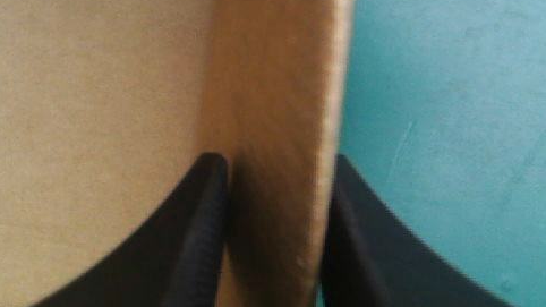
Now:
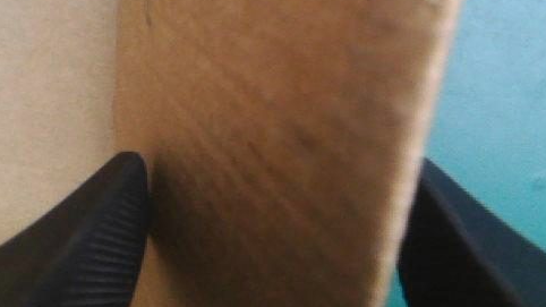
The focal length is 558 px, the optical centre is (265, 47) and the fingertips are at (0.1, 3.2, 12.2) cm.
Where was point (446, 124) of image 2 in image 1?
[423, 227]
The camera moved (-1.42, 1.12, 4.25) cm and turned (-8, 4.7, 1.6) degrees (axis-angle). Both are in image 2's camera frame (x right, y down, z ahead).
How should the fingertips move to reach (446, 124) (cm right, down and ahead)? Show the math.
In image 1: (423, 227)
Lens distortion: small
Without the rotation = (423, 227) rotated by (8, -4.7, -1.6) degrees = (374, 138)
Parallax in x = 374 - 446 = -72 px
Pixels from centre = 374 - 265 = 109 px
Depth = (focal length * move right - pixels from centre * move ahead) / parallax = (558 * (-1.42) - 109 * 4.25) / (-72) = (-792.36 - 463.25) / (-72) = -1255.61 / (-72) = 17.4 cm
Right of the camera = (x - centre x) * depth / focal length = (446 - 265) * 17.4 / 558 = 5.6 cm
Down from the camera = (y - centre y) * depth / focal length = (124 - 47) * 17.4 / 558 = 2.4 cm
Offset = (right, down, depth) - fingertips = (5.6, 2.4, 17.4) - (0.1, 3.2, 12.2) = (5.5, -0.8, 5.2) cm
Between the fingers? no
